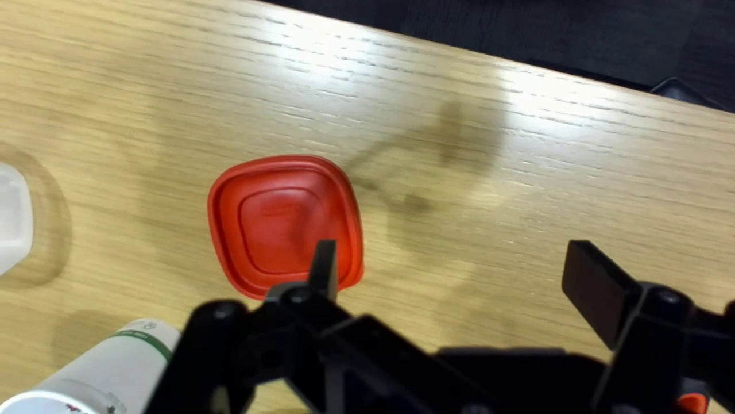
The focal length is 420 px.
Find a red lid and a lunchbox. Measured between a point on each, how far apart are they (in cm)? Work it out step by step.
Red lid: pixel (279, 224), depth: about 32.4 cm
Lunchbox: pixel (11, 218), depth: about 31.3 cm
Gap across the image: about 19.6 cm
Depth gap = 32.4 - 31.3 = 1.1 cm
Distance = sqrt(gap across the image^2 + depth gap^2) = sqrt(19.6^2 + 1.1^2) = 19.6 cm
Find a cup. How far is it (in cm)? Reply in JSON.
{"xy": [109, 367], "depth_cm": 29.0}
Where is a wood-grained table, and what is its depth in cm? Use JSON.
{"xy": [143, 115], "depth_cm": 31.2}
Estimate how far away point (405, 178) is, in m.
0.309
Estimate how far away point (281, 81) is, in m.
0.297
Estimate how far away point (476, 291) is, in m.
0.328
